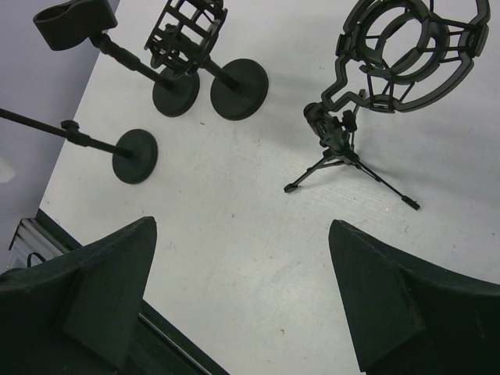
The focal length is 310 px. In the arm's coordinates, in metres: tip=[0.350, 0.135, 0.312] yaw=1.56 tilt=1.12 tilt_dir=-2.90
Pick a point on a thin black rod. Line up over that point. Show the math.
Thin black rod: pixel (211, 66)
Spot straight below the gripper: (348, 238)
Error right in the image: about -0.169 m
Error up in the image: about 0.250 m
Image right, in the arm's axes = (cos(yaw), sin(yaw)) = (cos(1.56), sin(1.56)) = (0.011, 1.000)
Image up, in the arm's axes = (-sin(yaw), cos(yaw)) = (-1.000, 0.011)
Move = error right * image right + error up * image up = -0.169 * (0.011, 1.000) + 0.250 * (-1.000, 0.011) = (-0.252, -0.166) m
Target = tip + move = (0.350, 0.135) + (-0.252, -0.166) = (0.098, -0.031) m
Length of the move = sqrt((-0.252)^2 + (-0.166)^2) = 0.302 m
Lined up before the move (within 0.02 m)? 0.302 >= 0.02, so no
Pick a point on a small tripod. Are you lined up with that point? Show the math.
Small tripod: pixel (336, 134)
Spot straight below the gripper: (348, 238)
Error right in the image: about 0.022 m (measured parallel to the ground, though from here the point appears left of the landing spot)
Error up in the image: about 0.088 m
Image right, in the arm's axes = (cos(yaw), sin(yaw)) = (cos(1.56), sin(1.56)) = (0.011, 1.000)
Image up, in the arm's axes = (-sin(yaw), cos(yaw)) = (-1.000, 0.011)
Move = error right * image right + error up * image up = 0.022 * (0.011, 1.000) + 0.088 * (-1.000, 0.011) = (-0.088, 0.023) m
Target = tip + move = (0.350, 0.135) + (-0.088, 0.023) = (0.262, 0.158) m
Length of the move = sqrt((-0.088)^2 + 0.023^2) = 0.091 m
Lined up (within 0.02 m)? 0.091 >= 0.02, so no
